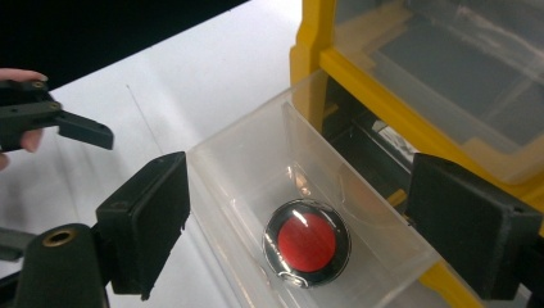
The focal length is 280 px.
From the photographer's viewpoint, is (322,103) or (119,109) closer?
(322,103)

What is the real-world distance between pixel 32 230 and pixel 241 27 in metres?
0.32

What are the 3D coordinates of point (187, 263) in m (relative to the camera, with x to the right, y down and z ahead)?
(-0.068, 0.089, 0.226)

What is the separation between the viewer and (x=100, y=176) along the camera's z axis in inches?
10.86

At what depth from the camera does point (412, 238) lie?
128 millimetres

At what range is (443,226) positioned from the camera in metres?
0.08

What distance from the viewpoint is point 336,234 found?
19.1 cm

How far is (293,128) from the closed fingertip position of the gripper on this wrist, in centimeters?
7.6

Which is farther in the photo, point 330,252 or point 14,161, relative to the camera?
point 14,161

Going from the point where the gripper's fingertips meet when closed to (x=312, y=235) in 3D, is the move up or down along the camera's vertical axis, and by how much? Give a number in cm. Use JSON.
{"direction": "down", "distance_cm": 5.0}

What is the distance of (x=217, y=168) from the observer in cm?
18.9

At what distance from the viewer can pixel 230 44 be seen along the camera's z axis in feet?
1.18

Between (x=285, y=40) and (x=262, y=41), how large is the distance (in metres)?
0.03

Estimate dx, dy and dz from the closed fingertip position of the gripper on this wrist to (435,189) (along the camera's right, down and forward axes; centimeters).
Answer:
(4.0, 0.4, -3.0)

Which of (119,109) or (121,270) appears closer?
(121,270)

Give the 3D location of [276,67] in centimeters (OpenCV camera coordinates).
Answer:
(0.6, -10.3, 33.2)

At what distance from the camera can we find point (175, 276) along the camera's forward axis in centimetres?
22.2

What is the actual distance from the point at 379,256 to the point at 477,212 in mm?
151

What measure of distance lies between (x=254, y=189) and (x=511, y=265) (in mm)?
202

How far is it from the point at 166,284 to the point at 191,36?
12.02 inches

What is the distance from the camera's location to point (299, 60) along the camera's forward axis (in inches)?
6.74

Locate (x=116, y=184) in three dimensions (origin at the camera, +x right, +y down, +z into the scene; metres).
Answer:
(-0.151, 0.030, 0.270)

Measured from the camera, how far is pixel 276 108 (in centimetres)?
17.4

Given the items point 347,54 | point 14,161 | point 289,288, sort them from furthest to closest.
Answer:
point 14,161 > point 289,288 > point 347,54

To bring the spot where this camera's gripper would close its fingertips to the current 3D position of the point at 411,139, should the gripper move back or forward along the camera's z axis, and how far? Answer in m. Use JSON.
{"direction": "forward", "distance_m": 0.019}

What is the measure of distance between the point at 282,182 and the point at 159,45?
26.3 cm

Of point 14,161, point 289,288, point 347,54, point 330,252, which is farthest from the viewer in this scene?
point 14,161
